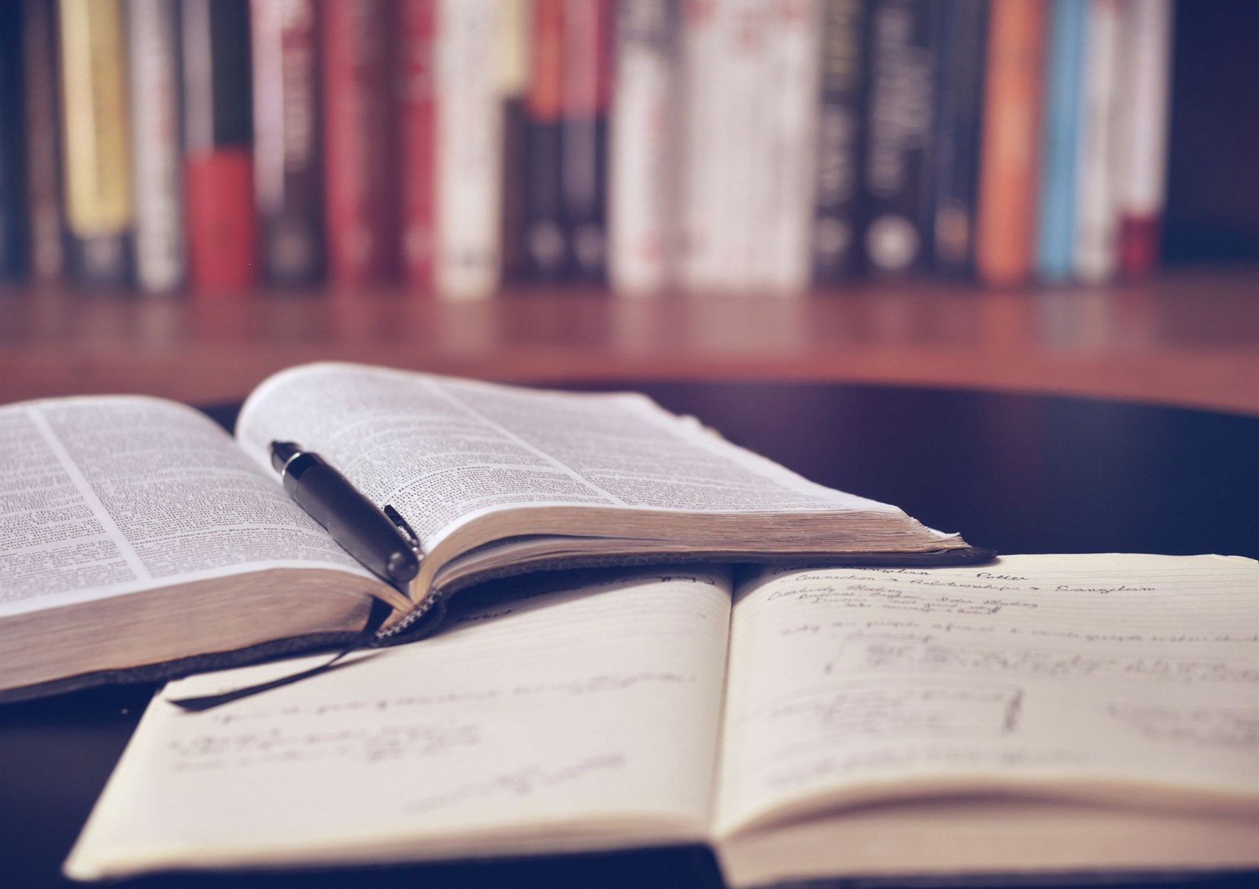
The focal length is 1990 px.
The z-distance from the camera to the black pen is four hundred eighty millimetres.
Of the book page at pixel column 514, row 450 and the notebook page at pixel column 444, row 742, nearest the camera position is the notebook page.
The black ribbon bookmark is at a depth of four hundred thirty-eight millimetres.
